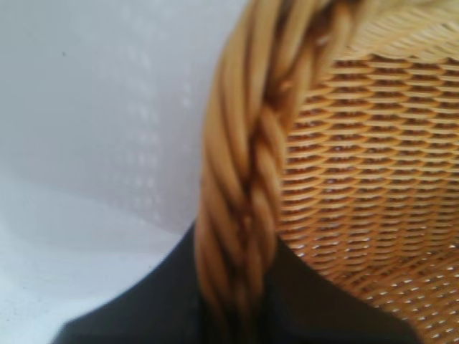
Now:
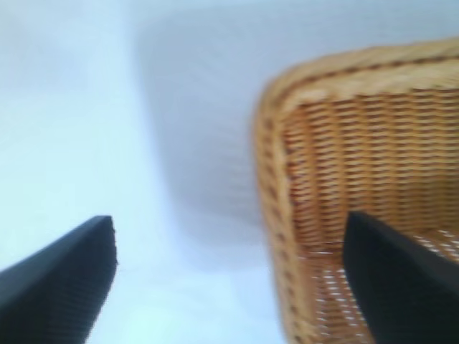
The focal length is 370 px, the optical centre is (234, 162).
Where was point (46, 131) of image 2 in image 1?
out of view
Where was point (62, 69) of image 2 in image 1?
out of view
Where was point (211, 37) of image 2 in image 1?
out of view
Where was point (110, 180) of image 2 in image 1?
out of view
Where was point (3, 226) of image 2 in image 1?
out of view
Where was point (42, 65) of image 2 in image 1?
out of view
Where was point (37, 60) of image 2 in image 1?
out of view
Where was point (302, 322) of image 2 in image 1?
out of view
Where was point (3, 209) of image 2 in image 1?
out of view
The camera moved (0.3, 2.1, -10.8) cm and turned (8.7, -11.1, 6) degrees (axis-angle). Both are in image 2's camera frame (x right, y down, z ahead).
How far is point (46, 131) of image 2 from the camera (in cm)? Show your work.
Same point in image 1: out of view, so can't triangulate
Estimated depth ≈ 25.1 cm
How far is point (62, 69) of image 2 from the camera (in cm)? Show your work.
Same point in image 1: out of view, so can't triangulate
Estimated depth ≈ 24.3 cm
